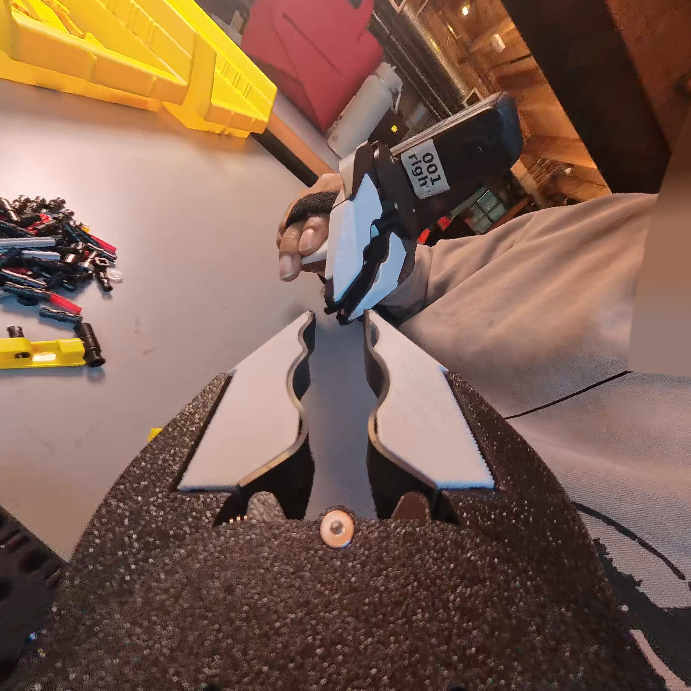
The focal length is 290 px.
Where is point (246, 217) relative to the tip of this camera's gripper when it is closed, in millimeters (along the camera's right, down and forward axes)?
(-125, -148, 214)

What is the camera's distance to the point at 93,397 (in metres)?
0.14

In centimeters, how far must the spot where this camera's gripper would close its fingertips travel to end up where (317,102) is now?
101.0

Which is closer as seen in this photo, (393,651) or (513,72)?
(393,651)

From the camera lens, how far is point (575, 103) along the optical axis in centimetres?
319.1

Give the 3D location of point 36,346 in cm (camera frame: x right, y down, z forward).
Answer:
(-14.5, 0.0, 13.6)

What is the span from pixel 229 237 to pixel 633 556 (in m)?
0.40

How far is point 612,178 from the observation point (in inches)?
140.73

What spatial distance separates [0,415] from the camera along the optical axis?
11.7 cm

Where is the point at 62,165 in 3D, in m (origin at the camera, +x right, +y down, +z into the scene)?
(-0.213, -0.136, 0.219)

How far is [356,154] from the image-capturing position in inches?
7.24

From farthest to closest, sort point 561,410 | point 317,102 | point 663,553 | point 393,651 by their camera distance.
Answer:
point 317,102
point 561,410
point 663,553
point 393,651

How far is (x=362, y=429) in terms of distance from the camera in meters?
0.27

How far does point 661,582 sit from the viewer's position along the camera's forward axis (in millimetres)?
148

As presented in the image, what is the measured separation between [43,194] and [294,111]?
2.801 ft

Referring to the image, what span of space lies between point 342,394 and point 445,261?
263 mm

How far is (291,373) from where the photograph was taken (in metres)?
0.10

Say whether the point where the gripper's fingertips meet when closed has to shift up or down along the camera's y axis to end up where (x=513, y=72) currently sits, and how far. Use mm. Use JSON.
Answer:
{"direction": "up", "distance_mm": 4243}

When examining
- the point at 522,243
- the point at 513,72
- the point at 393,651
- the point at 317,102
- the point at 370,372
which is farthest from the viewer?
the point at 513,72

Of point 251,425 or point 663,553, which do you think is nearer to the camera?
point 251,425

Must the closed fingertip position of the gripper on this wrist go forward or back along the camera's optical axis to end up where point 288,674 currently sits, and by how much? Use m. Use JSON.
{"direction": "back", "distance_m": 0.115}

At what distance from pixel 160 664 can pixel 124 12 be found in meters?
0.57

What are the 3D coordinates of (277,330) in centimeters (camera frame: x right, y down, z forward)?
(-6.4, -1.4, 27.2)

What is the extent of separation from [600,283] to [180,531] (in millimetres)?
318

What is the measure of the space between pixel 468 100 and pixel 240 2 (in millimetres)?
3709

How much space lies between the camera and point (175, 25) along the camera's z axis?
337mm

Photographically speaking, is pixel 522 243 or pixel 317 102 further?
pixel 317 102
